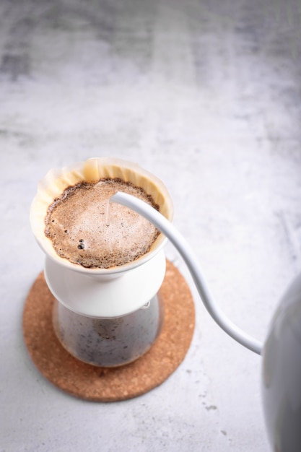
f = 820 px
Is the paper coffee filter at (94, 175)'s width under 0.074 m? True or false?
False.
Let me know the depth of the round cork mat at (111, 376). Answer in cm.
The round cork mat at (111, 376) sits about 77.2 cm away.
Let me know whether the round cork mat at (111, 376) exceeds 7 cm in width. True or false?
True.
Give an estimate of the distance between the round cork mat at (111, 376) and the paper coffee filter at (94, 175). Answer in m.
Just about 0.191 m.
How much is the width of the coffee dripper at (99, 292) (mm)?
105 mm, roughly.
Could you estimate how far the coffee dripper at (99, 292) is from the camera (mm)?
It's 710 mm away.
